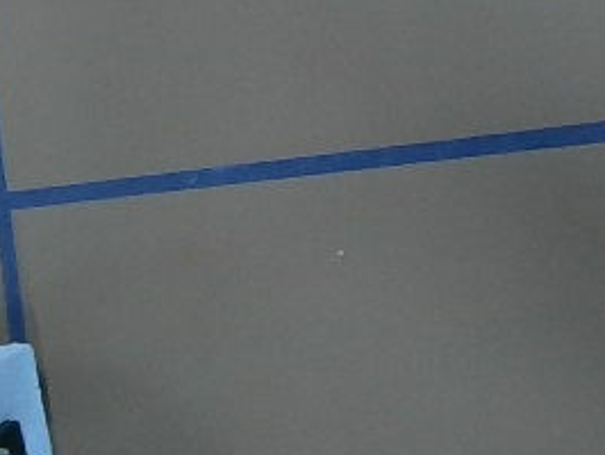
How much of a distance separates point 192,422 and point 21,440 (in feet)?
0.292

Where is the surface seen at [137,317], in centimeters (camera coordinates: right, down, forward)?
(-8.6, 4.6, 55.5)

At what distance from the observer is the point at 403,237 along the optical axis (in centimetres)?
51.6

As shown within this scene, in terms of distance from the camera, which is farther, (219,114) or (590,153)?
(219,114)

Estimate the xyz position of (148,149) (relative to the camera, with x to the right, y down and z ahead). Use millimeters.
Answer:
(-79, -40, 538)

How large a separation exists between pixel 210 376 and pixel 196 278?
51 mm

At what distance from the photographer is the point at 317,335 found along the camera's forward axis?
0.534 metres

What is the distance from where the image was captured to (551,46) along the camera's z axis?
48.6 cm

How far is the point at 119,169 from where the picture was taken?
543 mm

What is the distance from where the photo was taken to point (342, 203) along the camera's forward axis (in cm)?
52.1

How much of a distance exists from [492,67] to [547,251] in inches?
3.59

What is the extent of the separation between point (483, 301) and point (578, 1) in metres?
0.150

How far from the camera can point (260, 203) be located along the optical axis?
530 mm

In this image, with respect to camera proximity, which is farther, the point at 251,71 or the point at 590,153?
the point at 251,71

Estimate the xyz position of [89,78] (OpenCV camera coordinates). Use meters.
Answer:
(-0.111, -0.078, 0.542)

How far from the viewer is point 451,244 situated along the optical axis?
0.511 m

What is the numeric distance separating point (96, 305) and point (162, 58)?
0.443 feet

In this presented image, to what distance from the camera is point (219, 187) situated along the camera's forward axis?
0.532 meters

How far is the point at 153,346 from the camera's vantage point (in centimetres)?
55.5

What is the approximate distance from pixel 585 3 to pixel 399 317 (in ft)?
0.575
